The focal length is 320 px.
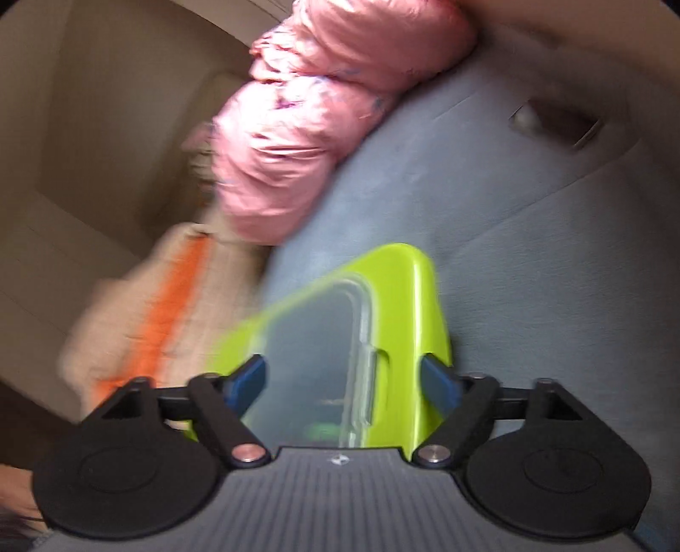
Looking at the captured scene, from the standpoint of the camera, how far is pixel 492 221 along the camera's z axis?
0.337 meters

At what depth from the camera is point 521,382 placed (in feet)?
0.745

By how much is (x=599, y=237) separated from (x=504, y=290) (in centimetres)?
11.4

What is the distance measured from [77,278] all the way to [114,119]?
169.0 centimetres

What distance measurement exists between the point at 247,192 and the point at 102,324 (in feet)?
2.391

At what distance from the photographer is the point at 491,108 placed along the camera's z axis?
1.430 ft

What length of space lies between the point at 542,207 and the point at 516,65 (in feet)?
1.215

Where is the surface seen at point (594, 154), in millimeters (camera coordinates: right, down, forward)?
(290, -155, 251)

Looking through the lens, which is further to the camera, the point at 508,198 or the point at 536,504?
the point at 508,198

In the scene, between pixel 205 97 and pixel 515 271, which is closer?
pixel 515 271

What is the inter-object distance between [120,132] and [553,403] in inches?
113.66

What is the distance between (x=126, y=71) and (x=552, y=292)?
8.756 ft

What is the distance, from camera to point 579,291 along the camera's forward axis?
0.220m

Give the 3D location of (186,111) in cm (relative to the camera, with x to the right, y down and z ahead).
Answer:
(-107.0, -123.7, 175.0)

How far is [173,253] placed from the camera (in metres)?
1.022

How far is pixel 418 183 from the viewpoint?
1.651 ft

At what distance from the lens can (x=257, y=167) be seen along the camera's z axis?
69.0 cm

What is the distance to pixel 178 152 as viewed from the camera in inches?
78.15

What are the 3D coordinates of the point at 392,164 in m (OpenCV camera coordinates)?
(0.105, -0.256, 0.608)

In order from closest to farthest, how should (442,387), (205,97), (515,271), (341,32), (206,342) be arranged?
(442,387), (515,271), (341,32), (206,342), (205,97)

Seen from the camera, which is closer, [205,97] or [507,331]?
[507,331]

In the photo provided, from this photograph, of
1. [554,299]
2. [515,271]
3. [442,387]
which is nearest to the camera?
[442,387]

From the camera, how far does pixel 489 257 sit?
0.318 metres
